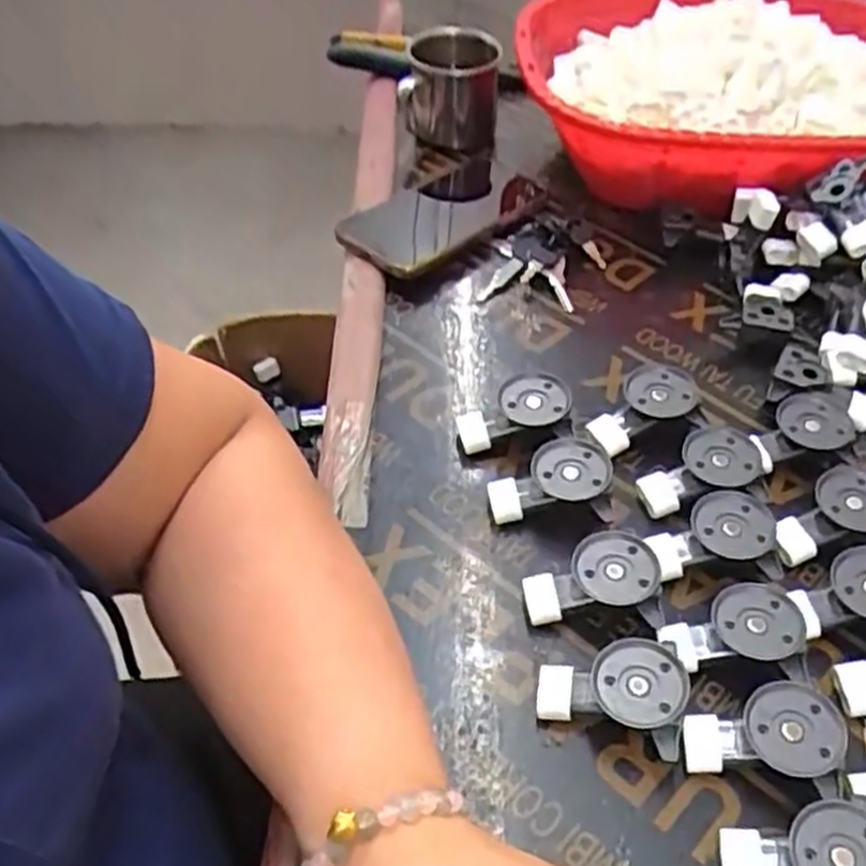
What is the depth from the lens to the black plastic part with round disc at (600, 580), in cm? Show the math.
Edges: (522, 593), (660, 563)
Physical size parallel to the image plane ≈ 7.1 cm
Size in pixels = sqrt((660 - 522)^2 + (593 - 563)^2) = 141 px
Focal length ≈ 820 px
Distance = focal length * physical size / size in pixels = 820 * 7.1 / 141 = 41.3 cm
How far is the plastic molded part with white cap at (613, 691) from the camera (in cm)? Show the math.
Edges: (535, 700), (688, 700)
Physical size parallel to the image plane ≈ 7.1 cm
Size in pixels = 688 - 535 = 153 px
Distance = focal length * physical size / size in pixels = 820 * 7.1 / 153 = 38.1 cm
